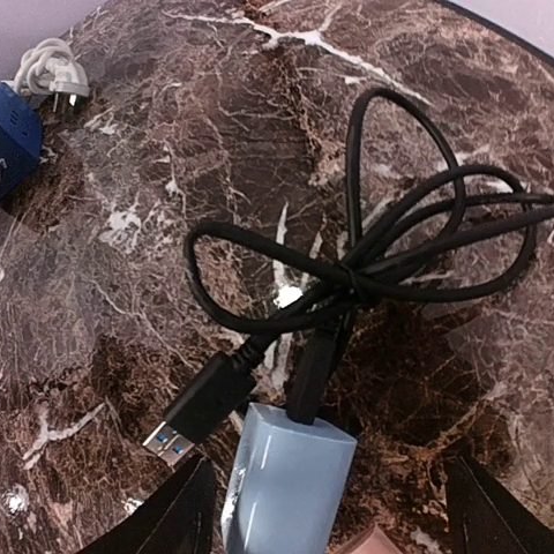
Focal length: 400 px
Question: Sideways distance, fingertips to the blue adapter at 8,129? (Unit: m) A rough figure will do.
Answer: left by 0.23

Question: Forward distance along the tool axis, fingertips to the blue adapter at 8,129? (Unit: m) A rough figure will do. Just the number.
Answer: 0.16

Question: vertical distance from gripper axis to the blue adapter at 8,129 (end-effector frame)? (Unit: m) A rough figure will do.
Answer: up by 0.10

